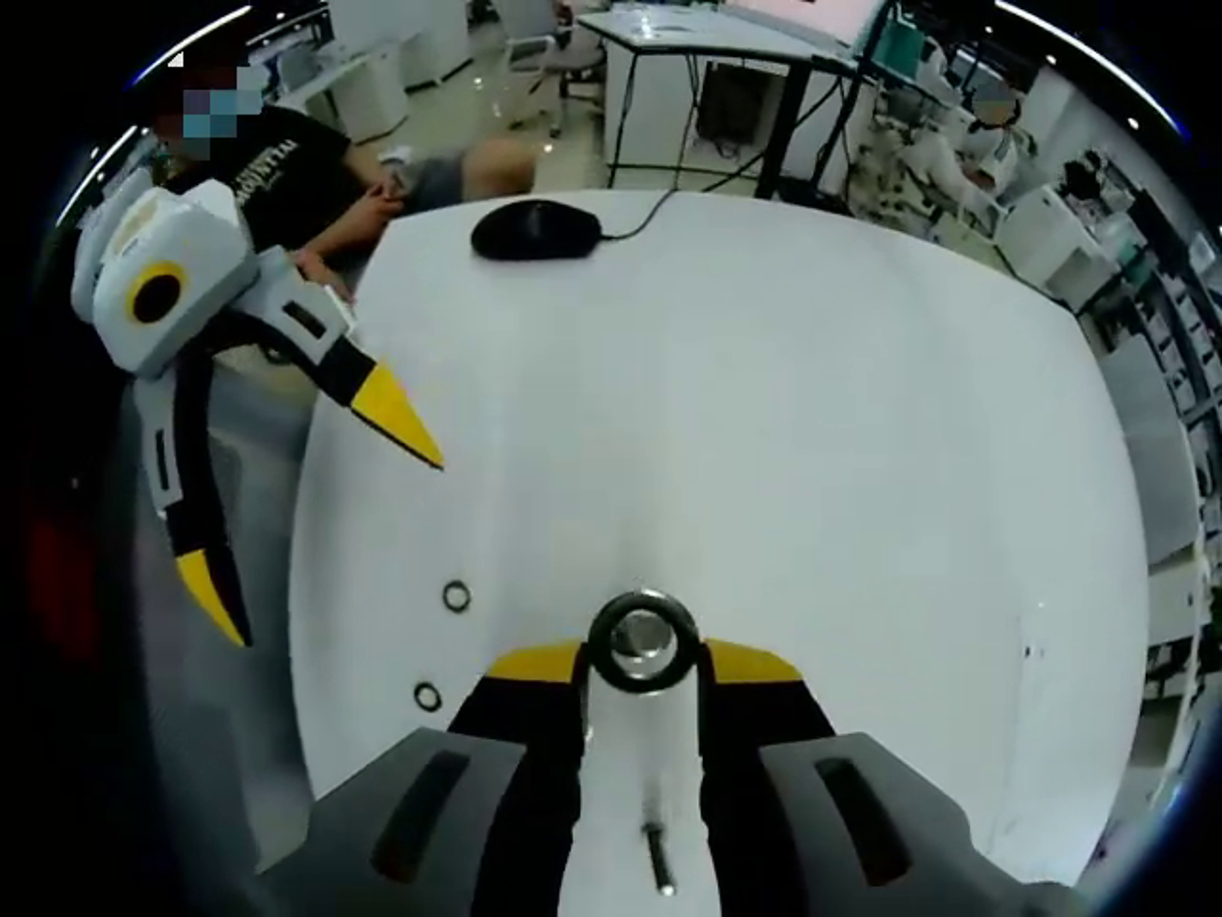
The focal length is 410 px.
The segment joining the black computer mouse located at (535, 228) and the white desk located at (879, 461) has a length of 31.6 centimetres.
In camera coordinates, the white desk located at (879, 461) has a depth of 24.8 centimetres.
